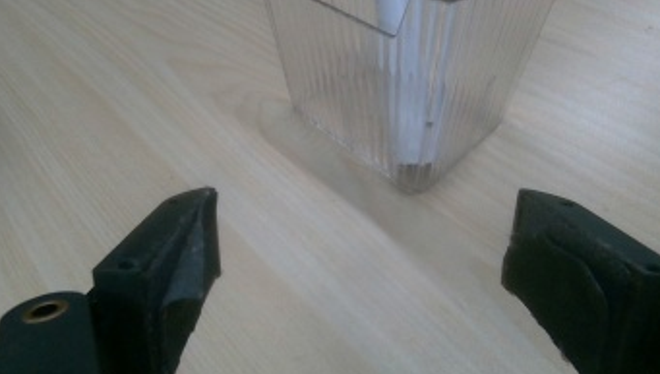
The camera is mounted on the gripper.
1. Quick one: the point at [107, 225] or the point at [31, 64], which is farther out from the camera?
The point at [31, 64] lies farther out.
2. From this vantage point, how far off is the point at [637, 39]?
It's about 274 mm away.
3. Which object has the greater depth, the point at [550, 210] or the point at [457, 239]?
The point at [457, 239].
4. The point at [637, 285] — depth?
Somewhere near 65 mm.
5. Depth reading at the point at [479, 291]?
Roughly 180 mm from the viewpoint.
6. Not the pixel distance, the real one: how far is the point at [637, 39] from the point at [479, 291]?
Around 217 mm, point to point.
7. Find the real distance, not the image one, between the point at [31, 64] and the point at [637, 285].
Around 365 mm, point to point.
